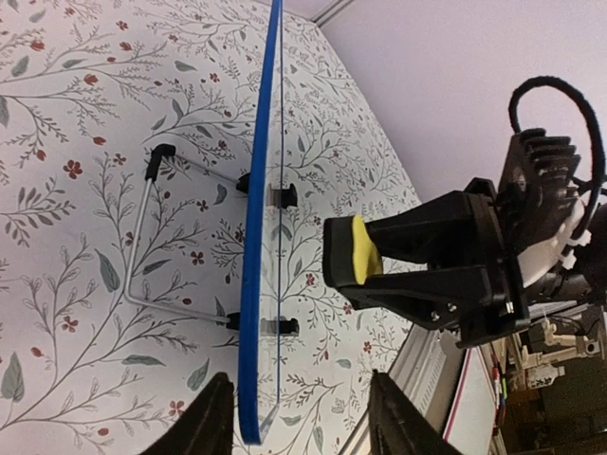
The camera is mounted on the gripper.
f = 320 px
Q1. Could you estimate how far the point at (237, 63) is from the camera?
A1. That's 43.7cm.

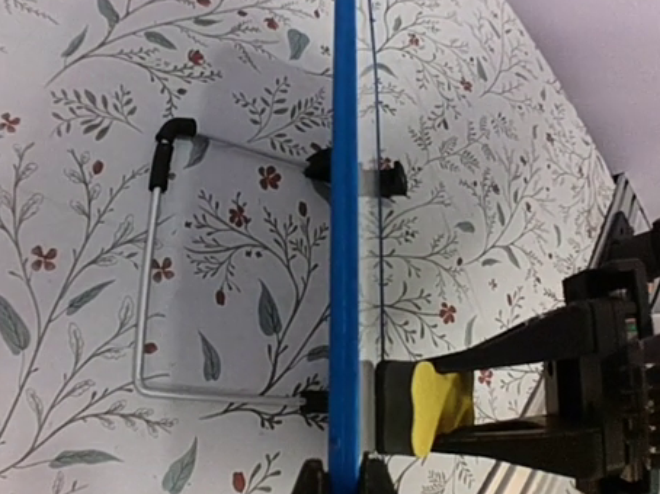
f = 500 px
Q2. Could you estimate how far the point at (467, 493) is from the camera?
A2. That's 32.7cm.

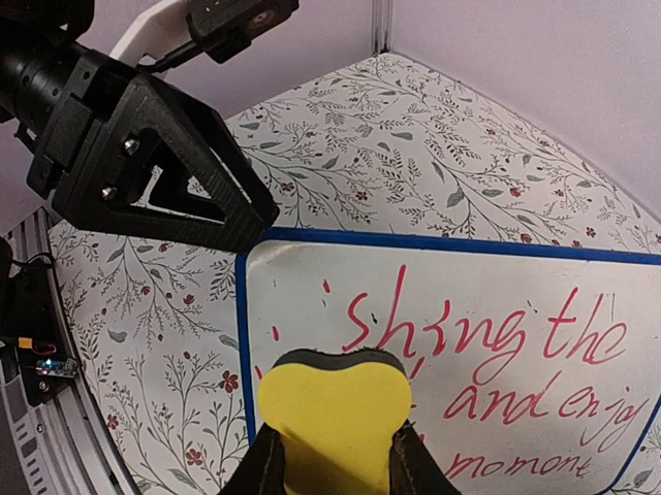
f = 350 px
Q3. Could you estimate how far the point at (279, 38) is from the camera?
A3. That's 53.5cm.

